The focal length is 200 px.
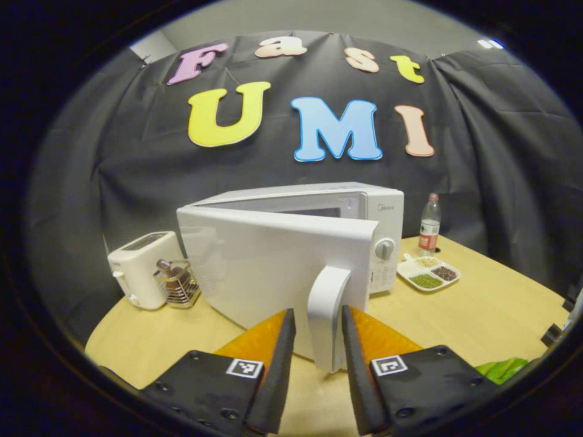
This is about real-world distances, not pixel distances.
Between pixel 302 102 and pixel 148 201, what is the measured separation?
802 mm

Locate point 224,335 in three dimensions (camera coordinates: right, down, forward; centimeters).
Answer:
(-15.5, 28.2, 33.1)

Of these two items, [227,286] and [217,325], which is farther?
[217,325]

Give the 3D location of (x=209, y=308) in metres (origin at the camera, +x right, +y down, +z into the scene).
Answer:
(-0.220, 0.261, 0.424)

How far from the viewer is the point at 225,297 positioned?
304 millimetres

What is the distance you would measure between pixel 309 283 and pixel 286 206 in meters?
0.193

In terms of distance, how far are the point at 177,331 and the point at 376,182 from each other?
2.959 ft

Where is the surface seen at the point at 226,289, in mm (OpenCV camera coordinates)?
(-109, 131, 288)

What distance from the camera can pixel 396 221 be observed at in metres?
0.350

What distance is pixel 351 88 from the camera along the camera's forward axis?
2.200 ft

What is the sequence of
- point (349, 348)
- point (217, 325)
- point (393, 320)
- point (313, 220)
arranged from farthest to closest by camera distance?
point (217, 325)
point (393, 320)
point (313, 220)
point (349, 348)

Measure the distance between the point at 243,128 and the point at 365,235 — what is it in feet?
2.377

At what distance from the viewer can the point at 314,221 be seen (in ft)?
0.536

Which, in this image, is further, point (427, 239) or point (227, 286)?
point (427, 239)

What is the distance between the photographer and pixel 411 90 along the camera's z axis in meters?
0.671

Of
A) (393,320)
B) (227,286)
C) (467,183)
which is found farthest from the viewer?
(467,183)

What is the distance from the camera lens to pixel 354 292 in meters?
0.142

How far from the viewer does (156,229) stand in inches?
27.73

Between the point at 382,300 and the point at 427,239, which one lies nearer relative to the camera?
the point at 382,300

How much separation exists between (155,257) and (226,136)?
548mm

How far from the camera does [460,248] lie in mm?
556

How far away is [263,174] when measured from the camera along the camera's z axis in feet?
2.358

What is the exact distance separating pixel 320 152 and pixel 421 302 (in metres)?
0.674
